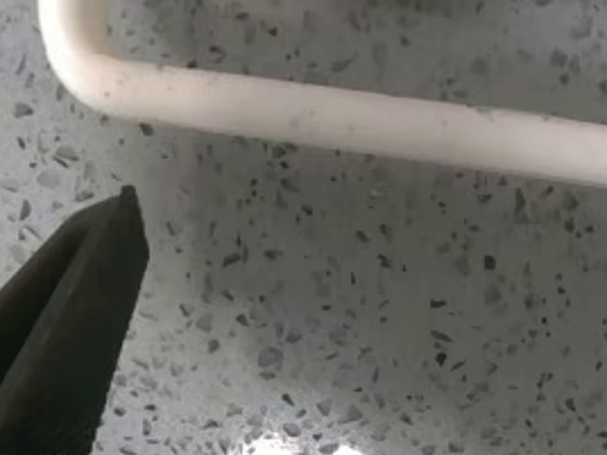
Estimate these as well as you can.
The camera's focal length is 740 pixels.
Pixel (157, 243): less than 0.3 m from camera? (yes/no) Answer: Yes
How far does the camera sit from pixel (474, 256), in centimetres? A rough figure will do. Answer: 15 cm
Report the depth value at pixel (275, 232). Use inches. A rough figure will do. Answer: 6 in
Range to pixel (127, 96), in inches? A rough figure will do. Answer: 5 in
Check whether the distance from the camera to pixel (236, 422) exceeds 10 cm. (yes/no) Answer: Yes
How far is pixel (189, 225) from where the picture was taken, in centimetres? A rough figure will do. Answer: 16 cm
